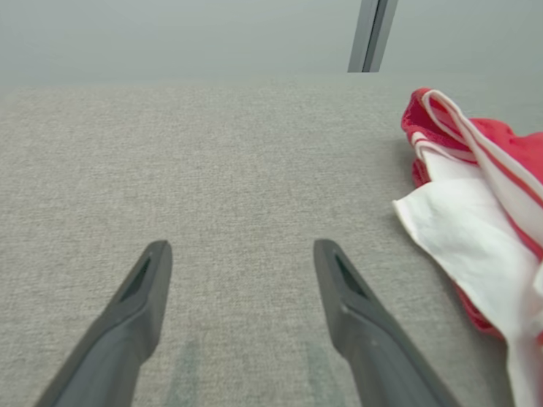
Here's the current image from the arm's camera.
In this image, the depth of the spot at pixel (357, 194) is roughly 20 centimetres.
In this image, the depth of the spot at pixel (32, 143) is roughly 24 centimetres.
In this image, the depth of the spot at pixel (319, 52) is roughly 64 centimetres.
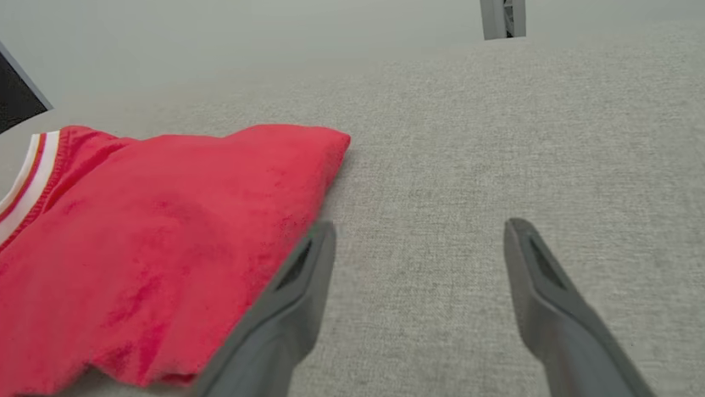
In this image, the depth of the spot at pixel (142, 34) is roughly 81 centimetres.
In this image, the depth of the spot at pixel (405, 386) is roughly 14 centimetres.
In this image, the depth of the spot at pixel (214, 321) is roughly 16 centimetres.
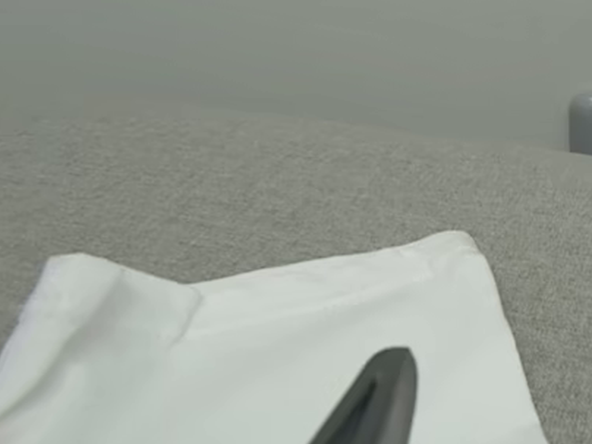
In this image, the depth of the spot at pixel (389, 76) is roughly 58 centimetres.
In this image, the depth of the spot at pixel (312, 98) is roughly 63 centimetres.
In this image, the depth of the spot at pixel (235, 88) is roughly 66 centimetres.
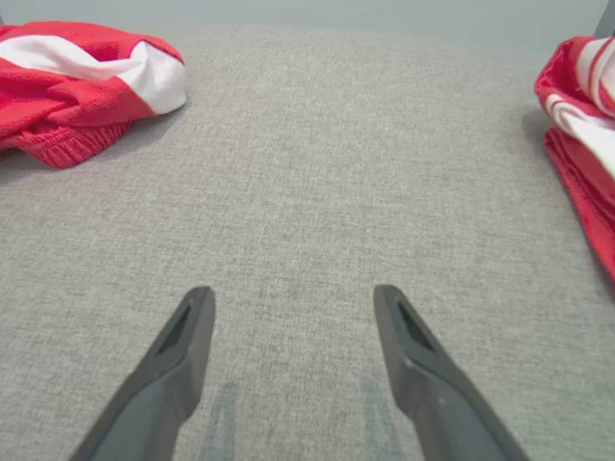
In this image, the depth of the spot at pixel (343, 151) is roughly 21 centimetres.
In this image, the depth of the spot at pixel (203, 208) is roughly 18 centimetres.
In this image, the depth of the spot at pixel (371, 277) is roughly 16 centimetres.
